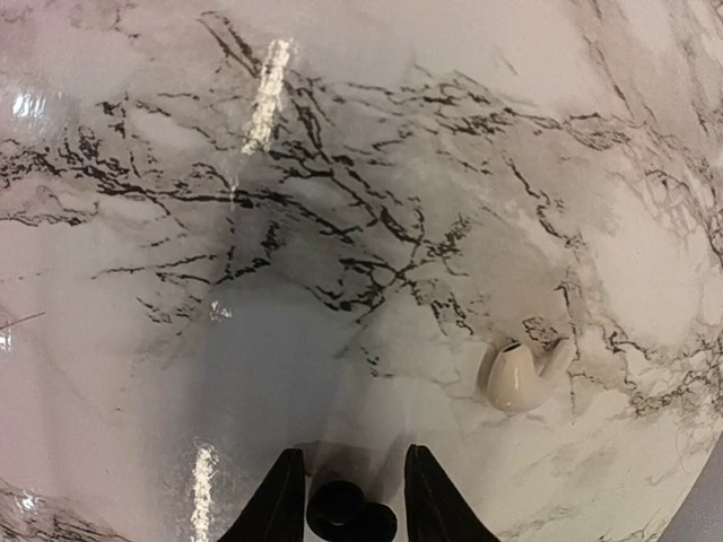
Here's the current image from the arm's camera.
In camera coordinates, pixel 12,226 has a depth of 69 mm.
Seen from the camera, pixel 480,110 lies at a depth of 84 mm.
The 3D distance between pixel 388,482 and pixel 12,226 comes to 122 mm.
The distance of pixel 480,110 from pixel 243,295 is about 70 mm.
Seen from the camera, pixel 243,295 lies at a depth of 83 mm.
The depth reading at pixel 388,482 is 101 mm.
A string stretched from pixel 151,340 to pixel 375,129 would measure 70 mm.
